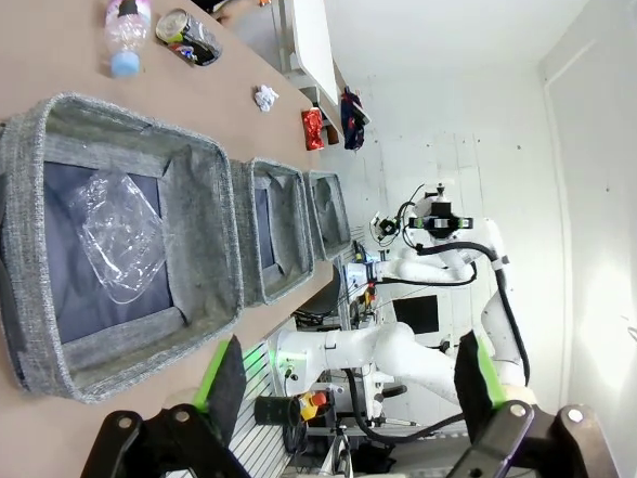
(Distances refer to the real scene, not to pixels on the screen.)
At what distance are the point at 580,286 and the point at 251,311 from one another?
3431mm

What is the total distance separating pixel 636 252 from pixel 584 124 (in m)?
1.19

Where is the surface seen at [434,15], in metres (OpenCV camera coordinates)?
(0.901, -1.752, 2.644)

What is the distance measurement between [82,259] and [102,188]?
3.05 inches

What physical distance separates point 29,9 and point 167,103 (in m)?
0.25

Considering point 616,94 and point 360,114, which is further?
point 360,114

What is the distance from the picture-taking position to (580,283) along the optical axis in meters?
3.02

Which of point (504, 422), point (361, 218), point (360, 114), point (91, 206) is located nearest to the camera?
point (504, 422)

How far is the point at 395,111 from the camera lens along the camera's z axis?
378.3 centimetres

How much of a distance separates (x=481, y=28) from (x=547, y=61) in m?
0.91

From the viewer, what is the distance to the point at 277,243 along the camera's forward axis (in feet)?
2.66

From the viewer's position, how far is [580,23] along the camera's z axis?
2230 mm

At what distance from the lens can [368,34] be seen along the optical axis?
2.98 m

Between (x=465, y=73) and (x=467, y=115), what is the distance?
45.6 centimetres

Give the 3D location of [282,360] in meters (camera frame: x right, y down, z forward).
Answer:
(-0.104, 0.344, 1.077)

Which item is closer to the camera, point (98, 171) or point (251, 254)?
point (98, 171)

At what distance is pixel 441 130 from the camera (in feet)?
12.01

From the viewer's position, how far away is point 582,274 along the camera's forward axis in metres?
2.96

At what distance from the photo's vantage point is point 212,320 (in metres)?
0.46

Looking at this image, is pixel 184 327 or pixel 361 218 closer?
pixel 184 327

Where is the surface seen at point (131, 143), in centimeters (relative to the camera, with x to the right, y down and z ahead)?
(-20.1, -10.2, 38.2)

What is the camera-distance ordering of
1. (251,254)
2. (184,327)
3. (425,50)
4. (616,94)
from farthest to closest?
(425,50)
(616,94)
(251,254)
(184,327)

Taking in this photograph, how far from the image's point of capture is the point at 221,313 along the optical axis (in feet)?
1.55
